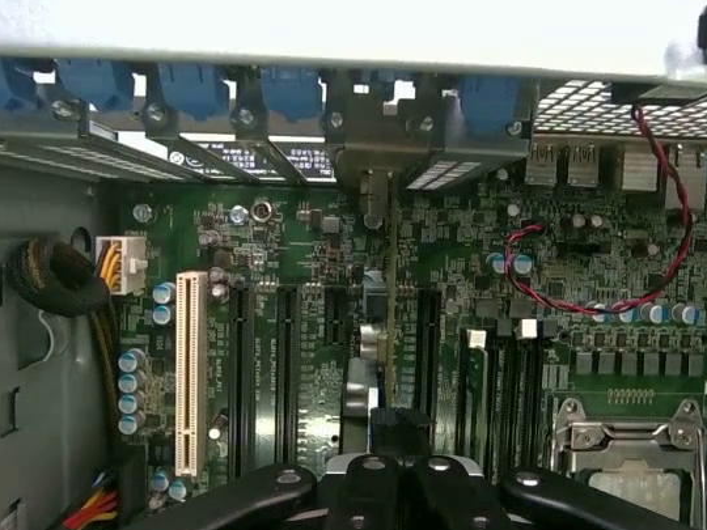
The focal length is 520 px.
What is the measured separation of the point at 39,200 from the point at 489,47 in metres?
0.169

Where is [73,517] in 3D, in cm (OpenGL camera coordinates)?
(-10.2, -9.2, -19.1)

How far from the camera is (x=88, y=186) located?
213 mm

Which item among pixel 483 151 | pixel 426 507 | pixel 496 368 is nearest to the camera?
pixel 426 507

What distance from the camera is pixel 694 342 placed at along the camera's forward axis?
229mm

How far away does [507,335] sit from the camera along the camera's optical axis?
21.2 centimetres

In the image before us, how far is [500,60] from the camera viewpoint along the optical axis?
7.5cm

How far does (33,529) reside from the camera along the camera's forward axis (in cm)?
18.5

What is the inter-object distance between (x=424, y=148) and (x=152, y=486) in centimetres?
19.5

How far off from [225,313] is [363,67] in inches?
6.69

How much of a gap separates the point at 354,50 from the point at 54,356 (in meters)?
0.177

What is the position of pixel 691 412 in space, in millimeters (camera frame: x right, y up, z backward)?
(157, -69, -231)

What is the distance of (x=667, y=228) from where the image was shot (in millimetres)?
227

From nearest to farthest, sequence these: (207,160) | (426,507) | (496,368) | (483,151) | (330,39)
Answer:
(330,39) < (426,507) < (483,151) < (207,160) < (496,368)

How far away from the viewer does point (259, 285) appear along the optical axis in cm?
22.8

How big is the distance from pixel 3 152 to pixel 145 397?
12.6cm

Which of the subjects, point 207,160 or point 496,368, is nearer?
point 207,160

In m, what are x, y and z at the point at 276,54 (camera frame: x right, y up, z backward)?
(-0.011, 0.031, -0.076)

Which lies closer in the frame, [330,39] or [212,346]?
[330,39]

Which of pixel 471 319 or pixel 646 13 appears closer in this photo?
pixel 646 13

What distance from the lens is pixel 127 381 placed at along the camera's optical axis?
0.729 feet

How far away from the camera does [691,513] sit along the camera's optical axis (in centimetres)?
22.9

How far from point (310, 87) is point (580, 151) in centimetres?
14.5
